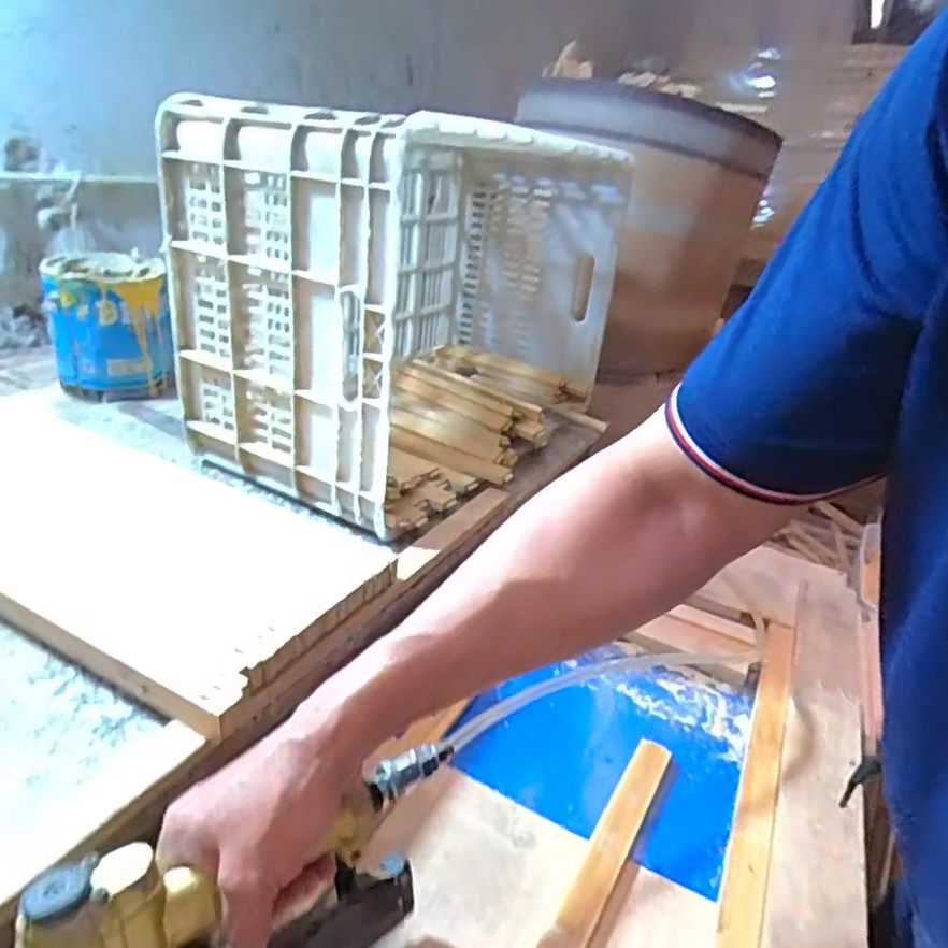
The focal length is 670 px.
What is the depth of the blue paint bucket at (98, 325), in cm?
95.2
